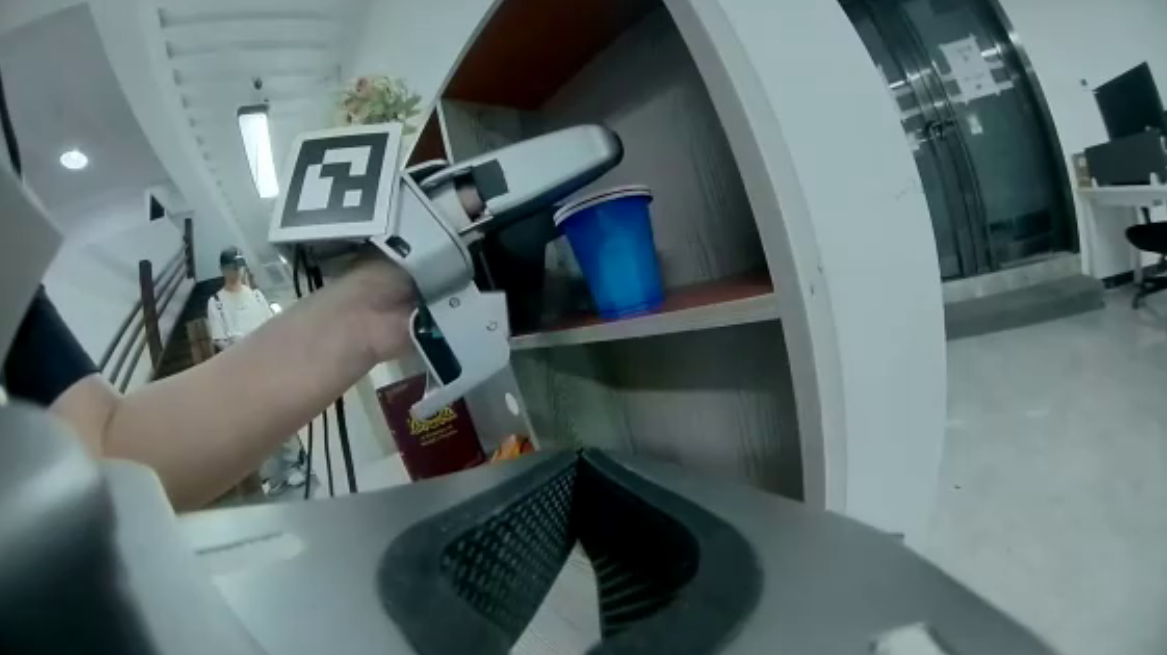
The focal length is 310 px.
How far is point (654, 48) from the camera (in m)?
0.252
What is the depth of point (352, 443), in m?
1.045
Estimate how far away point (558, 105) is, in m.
0.349
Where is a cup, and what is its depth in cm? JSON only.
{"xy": [614, 254], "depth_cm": 20.8}
